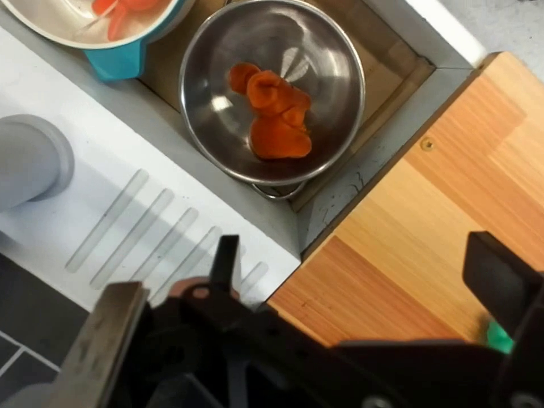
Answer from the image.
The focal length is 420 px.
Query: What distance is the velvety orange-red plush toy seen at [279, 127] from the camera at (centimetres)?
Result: 29.2 centimeters
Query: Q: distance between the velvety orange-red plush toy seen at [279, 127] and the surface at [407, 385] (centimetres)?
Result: 23.1 centimeters
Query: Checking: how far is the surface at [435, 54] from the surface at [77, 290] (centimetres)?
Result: 27.6 centimeters
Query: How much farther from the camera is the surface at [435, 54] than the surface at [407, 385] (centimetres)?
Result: 19.0 centimeters
